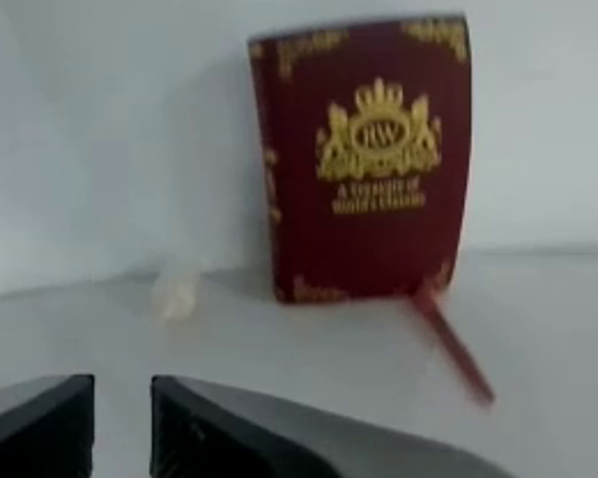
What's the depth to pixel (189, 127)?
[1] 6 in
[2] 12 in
2
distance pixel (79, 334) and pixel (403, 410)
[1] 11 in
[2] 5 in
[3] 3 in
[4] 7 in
1
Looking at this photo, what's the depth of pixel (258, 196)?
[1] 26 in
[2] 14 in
2
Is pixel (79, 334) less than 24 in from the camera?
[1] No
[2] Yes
2
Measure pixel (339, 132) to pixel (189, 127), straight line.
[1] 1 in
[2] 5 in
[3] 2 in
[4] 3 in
2
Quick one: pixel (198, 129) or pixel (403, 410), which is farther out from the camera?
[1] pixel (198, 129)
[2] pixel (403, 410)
1
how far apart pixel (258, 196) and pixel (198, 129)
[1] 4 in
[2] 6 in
1
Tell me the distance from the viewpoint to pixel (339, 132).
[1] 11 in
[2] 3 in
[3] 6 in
1
